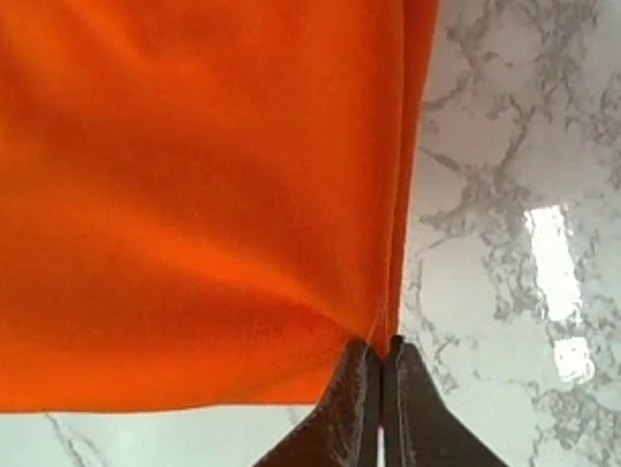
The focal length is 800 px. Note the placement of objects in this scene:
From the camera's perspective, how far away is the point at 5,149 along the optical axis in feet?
0.788

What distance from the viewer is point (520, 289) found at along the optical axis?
21.7 cm

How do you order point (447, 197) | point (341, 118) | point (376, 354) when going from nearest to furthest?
point (376, 354) < point (341, 118) < point (447, 197)

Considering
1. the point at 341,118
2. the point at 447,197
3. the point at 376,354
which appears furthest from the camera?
the point at 447,197

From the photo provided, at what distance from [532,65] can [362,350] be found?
9.7 cm

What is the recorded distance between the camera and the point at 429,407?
4.21 inches

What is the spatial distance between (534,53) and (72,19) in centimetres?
13.4

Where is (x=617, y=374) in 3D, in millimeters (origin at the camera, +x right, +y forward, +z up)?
(84, 208, -38)

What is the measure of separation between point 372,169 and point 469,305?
0.069 meters

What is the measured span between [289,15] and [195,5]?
0.033 m

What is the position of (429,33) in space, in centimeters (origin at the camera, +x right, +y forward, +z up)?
(3.1, 20.2, 5.1)

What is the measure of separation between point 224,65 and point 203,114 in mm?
14

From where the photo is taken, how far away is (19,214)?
8.98 inches

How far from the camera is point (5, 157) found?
23.9 cm

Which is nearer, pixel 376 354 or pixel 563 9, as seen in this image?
pixel 376 354

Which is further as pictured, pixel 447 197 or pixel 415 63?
pixel 447 197

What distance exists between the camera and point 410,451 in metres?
0.091

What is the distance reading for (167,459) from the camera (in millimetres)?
333

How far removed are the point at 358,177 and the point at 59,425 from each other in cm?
24.8

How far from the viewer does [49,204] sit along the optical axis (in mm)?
224

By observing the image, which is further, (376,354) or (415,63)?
(415,63)

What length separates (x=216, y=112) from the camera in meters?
0.205

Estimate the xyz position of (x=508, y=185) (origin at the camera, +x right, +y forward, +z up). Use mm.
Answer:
(53, 209, 13)
